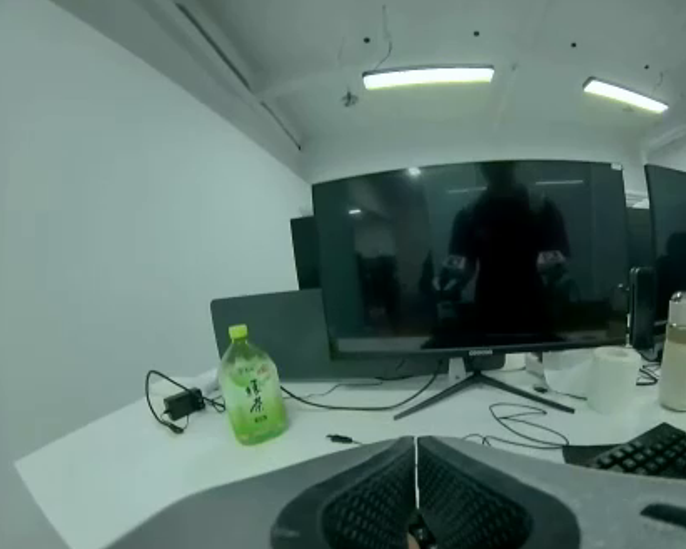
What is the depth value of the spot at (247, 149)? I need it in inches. It's about 93.7 inches away.
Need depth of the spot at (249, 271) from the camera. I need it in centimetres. Looks like 221.2 centimetres.
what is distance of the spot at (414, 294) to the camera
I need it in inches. Around 17.4 inches.
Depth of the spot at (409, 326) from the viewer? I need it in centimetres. I'd estimate 44.8 centimetres.
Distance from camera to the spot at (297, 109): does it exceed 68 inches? Yes
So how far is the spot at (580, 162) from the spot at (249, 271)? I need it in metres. About 2.255 metres apart.
